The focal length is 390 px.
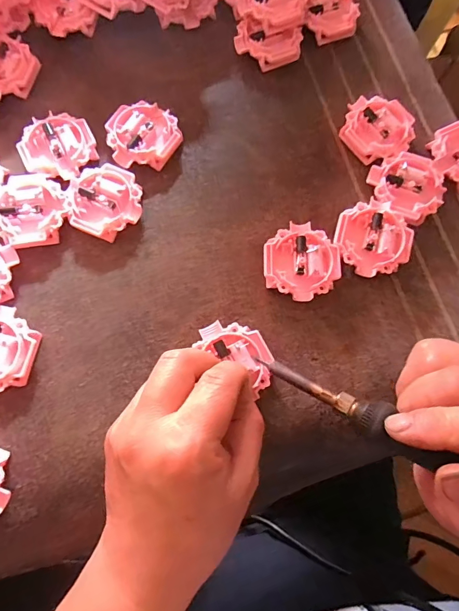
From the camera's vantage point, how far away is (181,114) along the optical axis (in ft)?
1.010

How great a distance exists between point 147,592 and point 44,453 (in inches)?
4.17

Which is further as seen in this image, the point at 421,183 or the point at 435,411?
the point at 421,183

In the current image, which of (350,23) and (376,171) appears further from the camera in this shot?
(350,23)

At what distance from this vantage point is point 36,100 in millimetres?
310

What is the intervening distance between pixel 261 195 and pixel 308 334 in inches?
4.40

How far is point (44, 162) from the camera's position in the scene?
0.933 feet

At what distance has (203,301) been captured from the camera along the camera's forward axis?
0.886 ft

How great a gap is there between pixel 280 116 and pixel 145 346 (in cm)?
21.3

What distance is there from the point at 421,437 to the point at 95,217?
23.7 cm

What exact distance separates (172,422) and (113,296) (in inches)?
4.64

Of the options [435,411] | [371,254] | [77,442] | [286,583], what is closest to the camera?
[435,411]

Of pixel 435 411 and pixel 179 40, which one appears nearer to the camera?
pixel 435 411

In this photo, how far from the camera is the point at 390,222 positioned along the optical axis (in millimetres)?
271

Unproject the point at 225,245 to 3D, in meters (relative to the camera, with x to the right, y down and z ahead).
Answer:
(-0.003, -0.044, 0.281)

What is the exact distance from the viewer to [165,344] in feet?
0.859

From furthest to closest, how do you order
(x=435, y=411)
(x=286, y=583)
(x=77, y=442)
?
(x=286, y=583) > (x=77, y=442) > (x=435, y=411)

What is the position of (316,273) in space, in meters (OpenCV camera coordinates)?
(0.059, -0.022, 0.262)

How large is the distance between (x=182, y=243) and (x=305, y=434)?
15.7 cm

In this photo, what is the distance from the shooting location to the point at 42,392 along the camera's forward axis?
0.251 metres

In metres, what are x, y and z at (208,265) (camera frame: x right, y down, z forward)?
(-0.015, -0.028, 0.277)

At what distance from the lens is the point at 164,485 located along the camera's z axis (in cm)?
17.3

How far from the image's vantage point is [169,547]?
180mm
